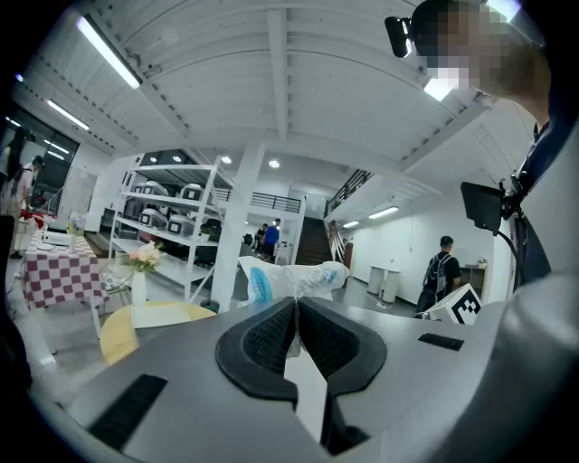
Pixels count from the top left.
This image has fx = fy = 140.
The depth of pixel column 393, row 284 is 2.59 m.
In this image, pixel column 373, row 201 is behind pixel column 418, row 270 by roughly 1.24 m.
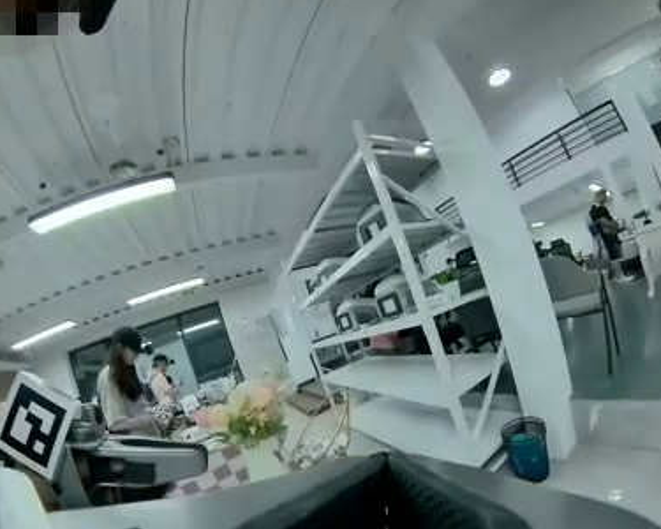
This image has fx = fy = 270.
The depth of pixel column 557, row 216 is 5.96 m.
